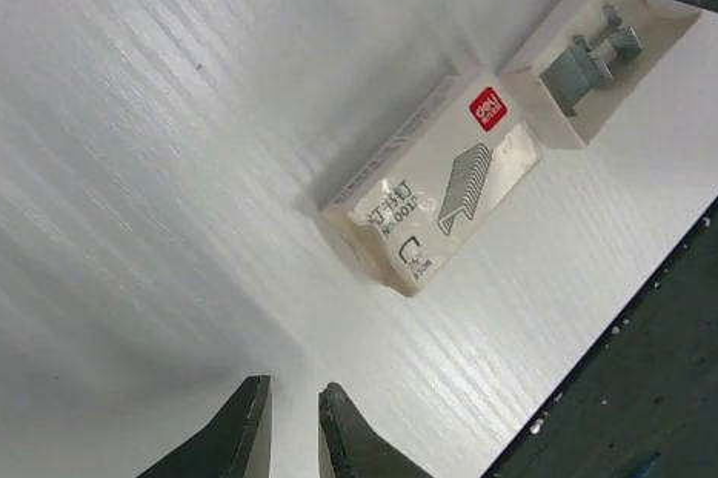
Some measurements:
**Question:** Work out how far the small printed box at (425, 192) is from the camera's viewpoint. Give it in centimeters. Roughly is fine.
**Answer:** 15 cm

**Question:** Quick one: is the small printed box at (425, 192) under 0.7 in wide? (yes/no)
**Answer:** no

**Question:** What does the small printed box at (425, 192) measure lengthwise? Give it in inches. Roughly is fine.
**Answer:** 2 in

